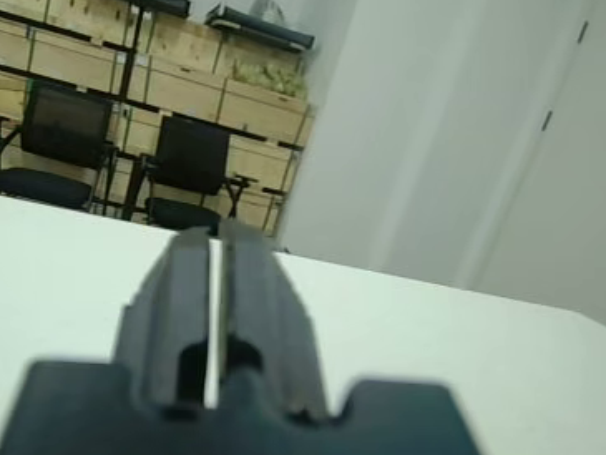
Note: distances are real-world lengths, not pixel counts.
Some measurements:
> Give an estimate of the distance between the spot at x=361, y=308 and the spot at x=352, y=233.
7.7 feet
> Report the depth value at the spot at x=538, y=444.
1.2 feet
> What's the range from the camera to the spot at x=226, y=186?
9.0 feet
